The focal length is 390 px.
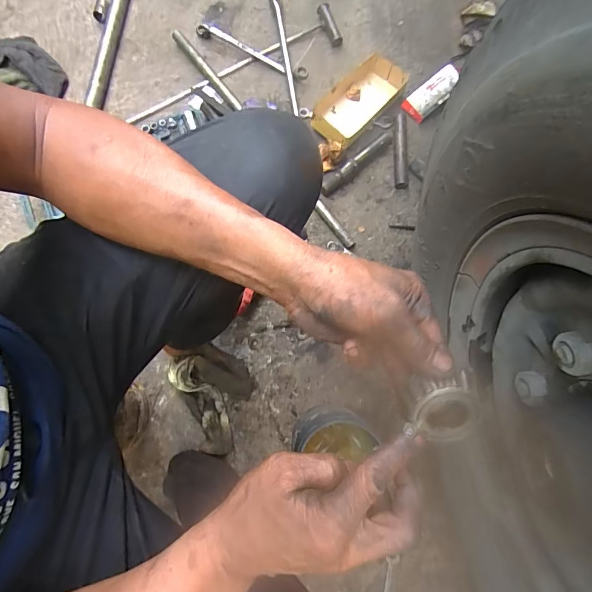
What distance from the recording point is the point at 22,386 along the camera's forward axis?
33.2cm

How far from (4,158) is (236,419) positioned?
0.550 m

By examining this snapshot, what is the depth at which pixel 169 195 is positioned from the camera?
10.99 inches

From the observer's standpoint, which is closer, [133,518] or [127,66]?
[133,518]

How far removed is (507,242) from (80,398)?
42.6cm

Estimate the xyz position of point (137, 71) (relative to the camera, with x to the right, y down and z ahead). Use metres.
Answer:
(-0.331, -0.469, 0.812)

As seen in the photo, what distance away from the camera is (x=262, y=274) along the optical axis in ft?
0.917

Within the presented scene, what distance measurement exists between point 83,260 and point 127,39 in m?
0.725

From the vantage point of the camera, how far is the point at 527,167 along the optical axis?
25.9cm

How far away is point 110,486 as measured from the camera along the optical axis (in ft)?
1.283

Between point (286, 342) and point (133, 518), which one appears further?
point (286, 342)

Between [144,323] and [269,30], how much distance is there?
30.12 inches

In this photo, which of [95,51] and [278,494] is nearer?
[278,494]

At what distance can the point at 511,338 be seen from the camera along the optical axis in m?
0.418

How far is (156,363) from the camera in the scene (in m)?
0.721

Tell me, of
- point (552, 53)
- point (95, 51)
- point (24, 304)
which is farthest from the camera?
point (95, 51)

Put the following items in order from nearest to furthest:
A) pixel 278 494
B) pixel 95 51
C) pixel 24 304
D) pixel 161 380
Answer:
pixel 278 494
pixel 24 304
pixel 161 380
pixel 95 51

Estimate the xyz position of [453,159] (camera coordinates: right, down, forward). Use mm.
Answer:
(143, -124, 351)

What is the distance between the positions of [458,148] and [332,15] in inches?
27.34

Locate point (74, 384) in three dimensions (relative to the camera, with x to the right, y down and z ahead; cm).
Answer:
(-21.0, 8.4, 36.9)

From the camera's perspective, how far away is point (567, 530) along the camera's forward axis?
1.224ft

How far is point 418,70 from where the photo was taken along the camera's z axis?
0.852 m
